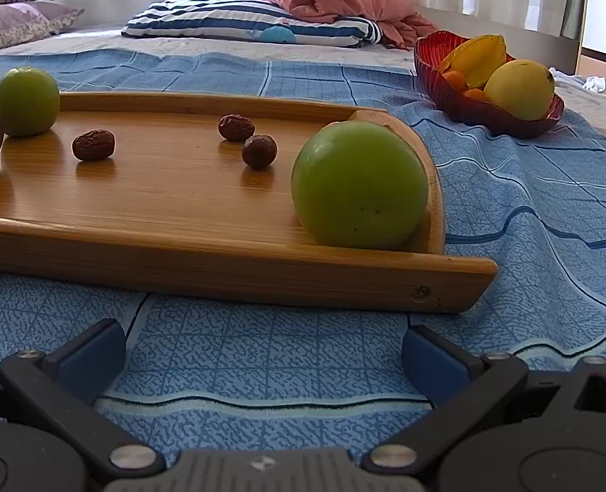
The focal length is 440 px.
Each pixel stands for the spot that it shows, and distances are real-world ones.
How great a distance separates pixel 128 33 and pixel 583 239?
1.239 meters

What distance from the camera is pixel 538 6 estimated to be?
1.449 metres

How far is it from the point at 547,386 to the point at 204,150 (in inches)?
10.38

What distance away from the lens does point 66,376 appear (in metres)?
0.089

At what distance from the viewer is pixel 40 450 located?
5.2 centimetres

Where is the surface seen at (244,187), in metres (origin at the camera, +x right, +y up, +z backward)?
(-0.033, 0.034, -0.253)

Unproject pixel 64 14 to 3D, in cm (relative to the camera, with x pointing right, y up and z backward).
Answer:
(-90.4, 88.8, -136.3)

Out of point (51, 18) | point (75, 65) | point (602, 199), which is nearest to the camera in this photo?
point (602, 199)

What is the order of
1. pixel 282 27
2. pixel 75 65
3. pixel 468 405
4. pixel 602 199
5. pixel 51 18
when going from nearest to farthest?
pixel 468 405 < pixel 602 199 < pixel 75 65 < pixel 282 27 < pixel 51 18

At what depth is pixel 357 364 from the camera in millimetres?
149

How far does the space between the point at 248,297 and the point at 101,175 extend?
0.141 m

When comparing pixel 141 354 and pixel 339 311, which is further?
pixel 339 311

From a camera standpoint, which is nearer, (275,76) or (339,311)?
(339,311)

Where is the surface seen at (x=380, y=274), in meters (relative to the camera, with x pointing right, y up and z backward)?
(0.029, -0.011, -0.166)

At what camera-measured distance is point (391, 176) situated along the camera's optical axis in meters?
0.168

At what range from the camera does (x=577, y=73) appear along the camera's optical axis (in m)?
1.420

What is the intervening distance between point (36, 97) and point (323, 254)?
268 millimetres

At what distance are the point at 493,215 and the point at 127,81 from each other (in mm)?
447

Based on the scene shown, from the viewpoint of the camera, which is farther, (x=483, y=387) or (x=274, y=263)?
(x=274, y=263)

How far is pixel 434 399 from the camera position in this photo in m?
0.111

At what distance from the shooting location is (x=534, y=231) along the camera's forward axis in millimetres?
218

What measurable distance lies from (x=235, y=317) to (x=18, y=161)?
0.209 meters

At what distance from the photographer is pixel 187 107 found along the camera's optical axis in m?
0.370
